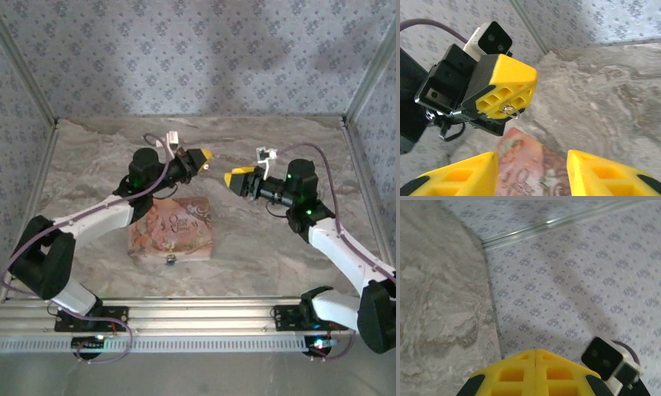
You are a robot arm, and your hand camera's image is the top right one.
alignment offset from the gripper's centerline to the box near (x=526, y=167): left 0.9 cm; down 17.8 cm
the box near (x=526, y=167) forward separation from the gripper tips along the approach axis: 14.9 cm
